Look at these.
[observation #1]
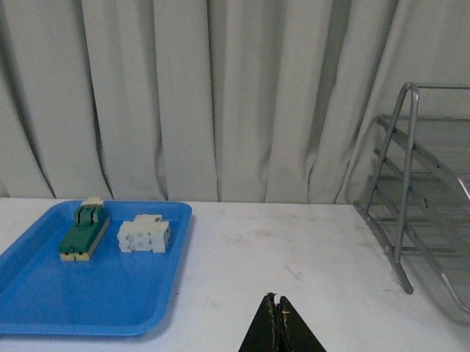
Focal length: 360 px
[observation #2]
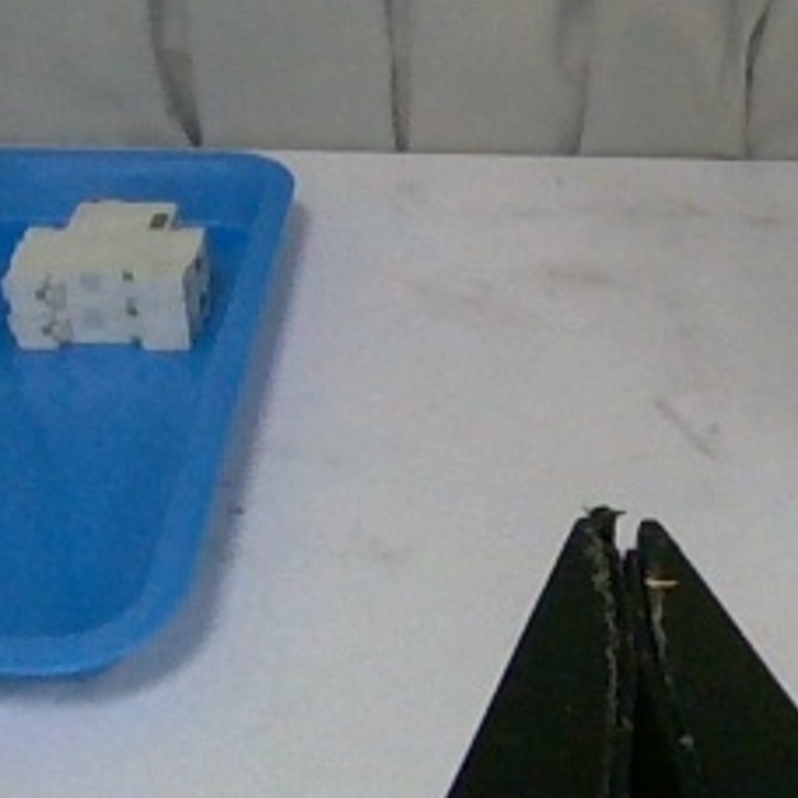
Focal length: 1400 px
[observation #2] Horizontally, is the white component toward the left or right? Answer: left
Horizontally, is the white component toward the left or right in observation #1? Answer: left
